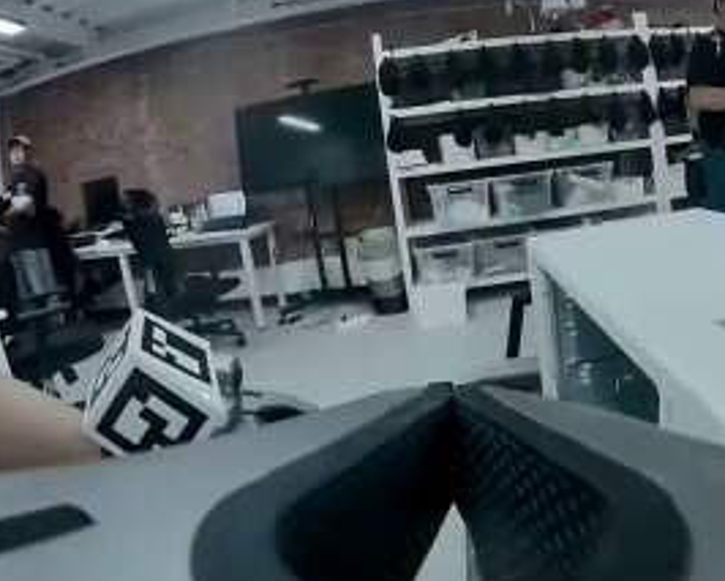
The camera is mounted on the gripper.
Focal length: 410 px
Seen from the camera, the point at 440,12 lies at a depth of three hundred ten centimetres.
Compared with the point at 715,244, the point at 173,230 is farther from the lens by three hundred fifty-seven centimetres.
Depth-wise, of the point at 453,17 and the point at 205,186, the nearer is the point at 453,17.
